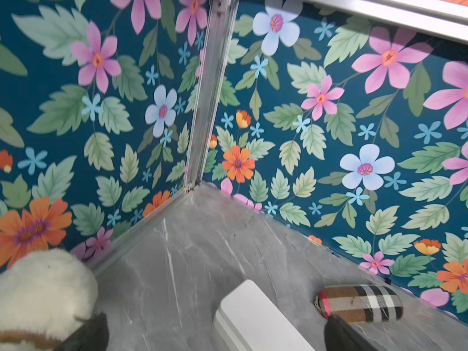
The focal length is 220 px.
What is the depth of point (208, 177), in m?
0.601
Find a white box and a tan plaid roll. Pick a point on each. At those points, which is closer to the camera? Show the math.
White box: pixel (270, 340), depth ≈ 27.7 cm
Tan plaid roll: pixel (359, 302), depth ≈ 36.8 cm
Comparison: 27.7 < 36.8
Closer: white box
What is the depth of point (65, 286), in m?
0.225
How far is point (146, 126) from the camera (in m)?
0.404
